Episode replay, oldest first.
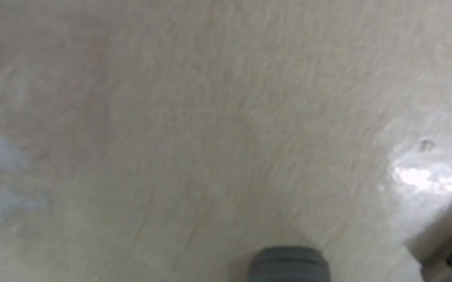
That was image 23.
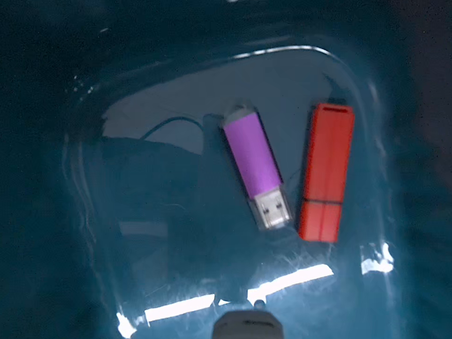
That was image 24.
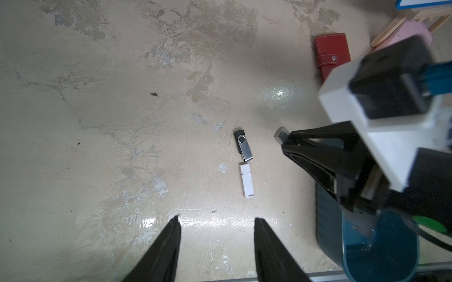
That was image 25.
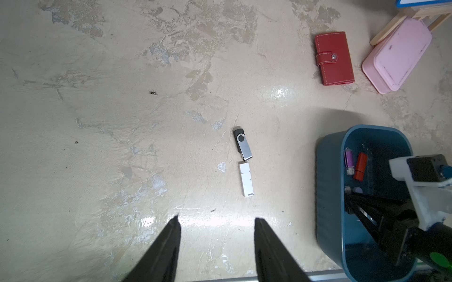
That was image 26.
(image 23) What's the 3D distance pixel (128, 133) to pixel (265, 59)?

Roughly 3.1 centimetres

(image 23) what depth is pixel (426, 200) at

Roughly 6.9 centimetres

